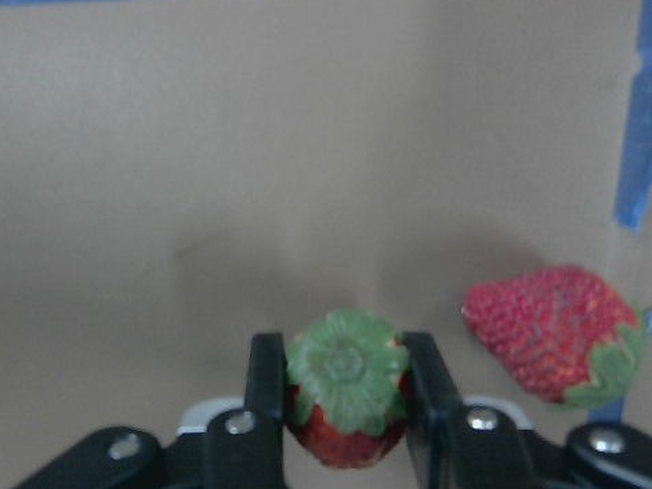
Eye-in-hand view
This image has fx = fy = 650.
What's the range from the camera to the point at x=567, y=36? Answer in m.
0.144 m

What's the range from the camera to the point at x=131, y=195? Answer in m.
0.145 m

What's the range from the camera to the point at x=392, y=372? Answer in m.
0.136 m

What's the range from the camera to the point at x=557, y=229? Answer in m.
0.161 m

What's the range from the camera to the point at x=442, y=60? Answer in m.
0.143 m

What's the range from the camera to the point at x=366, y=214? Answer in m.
0.153 m

